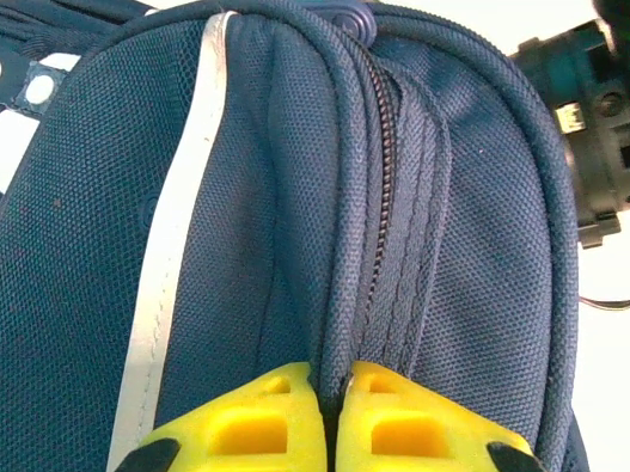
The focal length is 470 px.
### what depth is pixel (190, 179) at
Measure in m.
0.11 m, roughly.

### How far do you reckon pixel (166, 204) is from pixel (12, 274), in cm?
4 cm or so.

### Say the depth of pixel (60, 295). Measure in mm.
It's about 111 mm away.

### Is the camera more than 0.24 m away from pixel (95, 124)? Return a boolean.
False

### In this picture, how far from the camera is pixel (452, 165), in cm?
Its depth is about 10 cm.

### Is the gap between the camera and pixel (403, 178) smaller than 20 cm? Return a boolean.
True

